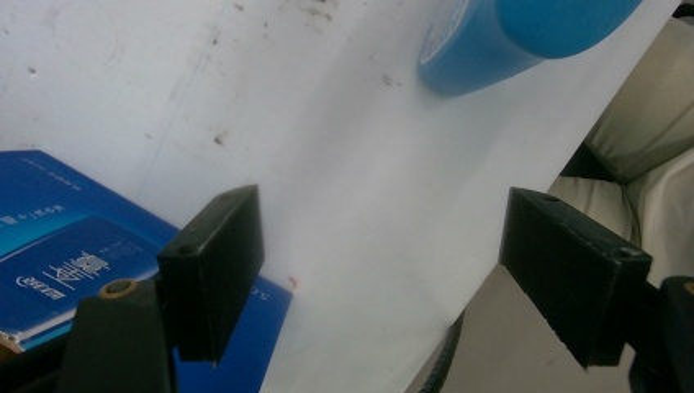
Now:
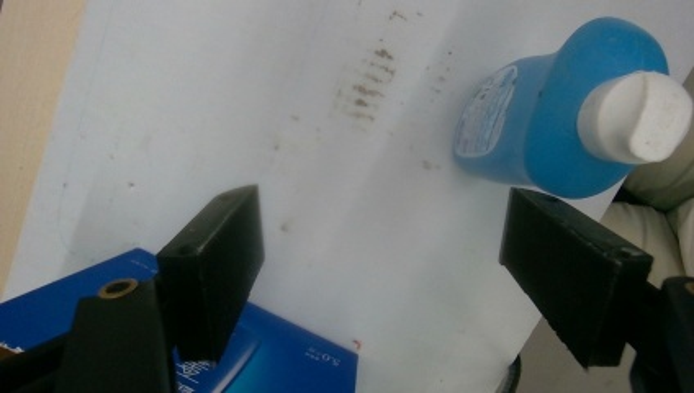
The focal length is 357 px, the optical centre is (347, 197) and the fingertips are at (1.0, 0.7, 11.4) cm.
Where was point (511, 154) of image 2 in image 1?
[482, 17]
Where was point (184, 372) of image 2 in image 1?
[57, 276]
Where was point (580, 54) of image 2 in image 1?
out of view
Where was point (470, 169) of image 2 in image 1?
[435, 82]
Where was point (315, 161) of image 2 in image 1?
[260, 63]
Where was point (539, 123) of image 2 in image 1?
out of view
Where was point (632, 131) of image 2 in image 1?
out of view
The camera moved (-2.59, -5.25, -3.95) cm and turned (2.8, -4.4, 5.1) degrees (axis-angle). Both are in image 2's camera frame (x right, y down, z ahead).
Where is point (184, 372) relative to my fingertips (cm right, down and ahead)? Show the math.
Same point in image 1: (57, 276)
Lens distortion: small
Without the rotation = (57, 276) rotated by (-2.8, 4.4, -5.1) degrees = (105, 313)
Disparity in x = 105 - 184 = -79 px
Pixels from centre = 105 - 347 = -242 px
Depth = (focal length * move right - pixels from centre * move ahead) / disparity = (357 * (-2.59) - (-242) * (-3.95)) / (-79) = (-924.63 - 955.9) / (-79) = -1880.53 / (-79) = 23.8 cm
Right of the camera: about -11.0 cm
Down from the camera: about 11.8 cm
From the fingertips = (right, down, depth) - fingertips = (-11.0, 11.8, 23.8) - (1.0, 0.7, 11.4) = (-12.0, 11.1, 12.4) cm
Between the fingers? no
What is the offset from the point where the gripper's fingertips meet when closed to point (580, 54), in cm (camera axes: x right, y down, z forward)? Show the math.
Same point in image 1: out of view, so can't triangulate
Depth: about 14.9 cm
Right of the camera = (x - centre x) * depth / focal length = (580 - 347) * 14.9 / 357 = 9.7 cm
Down from the camera = (y - centre y) * depth / focal length = (54 - 197) * 14.9 / 357 = -6.0 cm
From the fingertips = (right, down, depth) - fingertips = (9.7, -6.0, 14.9) - (1.0, 0.7, 11.4) = (8.7, -6.7, 3.5) cm
Between the fingers? no
